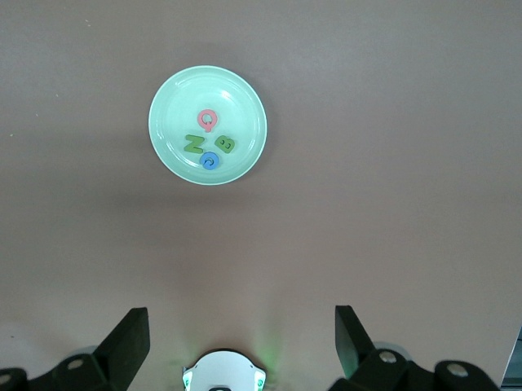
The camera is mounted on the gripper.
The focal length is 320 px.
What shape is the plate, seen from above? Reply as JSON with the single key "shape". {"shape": "circle"}
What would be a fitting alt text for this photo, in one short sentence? A mint-green plate holding small colourful letter-like pieces sits on a plain surface in front of a robot gripper.
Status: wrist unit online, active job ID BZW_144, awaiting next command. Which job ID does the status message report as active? BZW_144
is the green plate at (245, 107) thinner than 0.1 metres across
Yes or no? No.
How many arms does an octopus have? An octopus has eight arms.
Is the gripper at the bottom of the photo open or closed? Open
